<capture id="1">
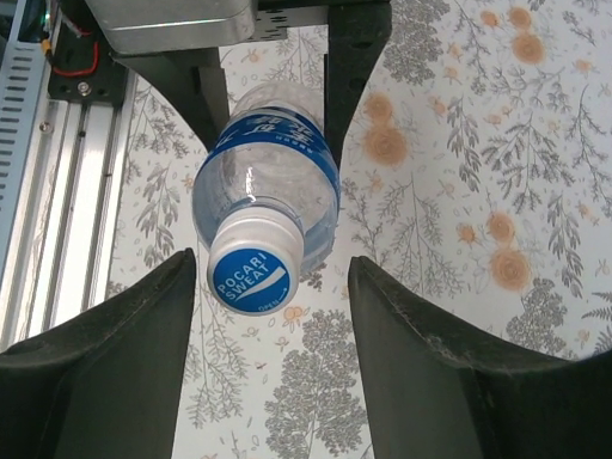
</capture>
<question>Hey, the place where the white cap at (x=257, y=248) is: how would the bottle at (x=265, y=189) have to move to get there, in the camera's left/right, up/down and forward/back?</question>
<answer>left 0.2 centimeters; down 1.9 centimeters; back 3.0 centimeters</answer>
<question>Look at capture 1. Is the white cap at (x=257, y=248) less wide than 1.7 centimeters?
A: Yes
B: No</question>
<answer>B: No</answer>
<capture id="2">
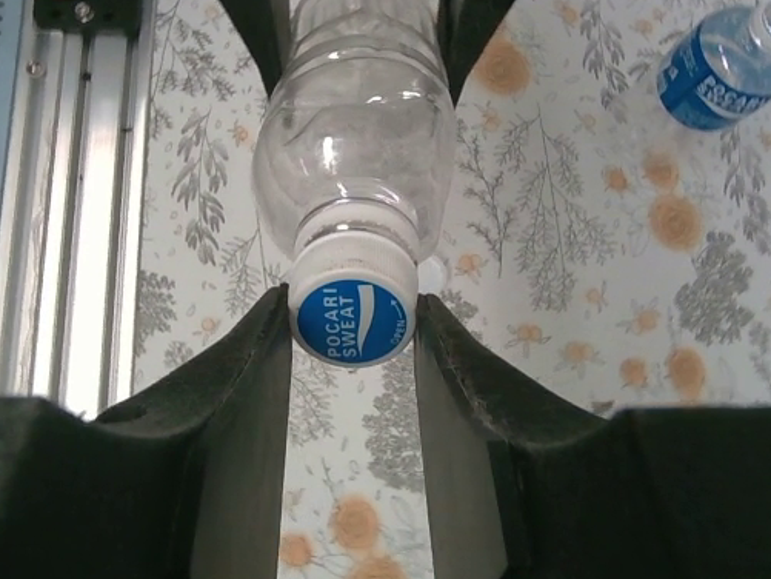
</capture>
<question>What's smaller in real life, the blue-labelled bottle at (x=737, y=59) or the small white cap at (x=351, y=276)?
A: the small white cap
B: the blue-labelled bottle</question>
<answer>A: the small white cap</answer>
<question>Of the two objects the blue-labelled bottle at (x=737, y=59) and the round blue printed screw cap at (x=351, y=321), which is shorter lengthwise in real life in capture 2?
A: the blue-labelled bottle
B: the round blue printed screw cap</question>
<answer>B: the round blue printed screw cap</answer>
